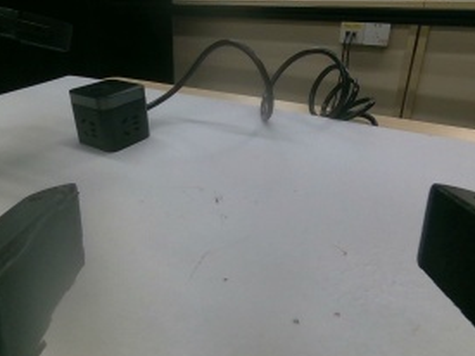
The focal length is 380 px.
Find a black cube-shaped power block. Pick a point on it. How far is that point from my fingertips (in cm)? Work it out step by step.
Where the fingertips would meet: pixel (246, 196), depth ≈ 11.2 cm
Black cube-shaped power block: pixel (109, 101), depth ≈ 35.5 cm
Forward = object depth - fingertip depth = 35.5 - 11.2 = 24.3 cm
Right of the fingertips ≈ -11.0 cm
Down from the fingertips ≈ -7.6 cm
Distance = √(forward² + right² + down²) = √(24.3² + (-11.0)² + (-7.6)²) = 27.7 cm
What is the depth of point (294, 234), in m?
0.251
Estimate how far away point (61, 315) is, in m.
0.195
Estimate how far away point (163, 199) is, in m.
0.294
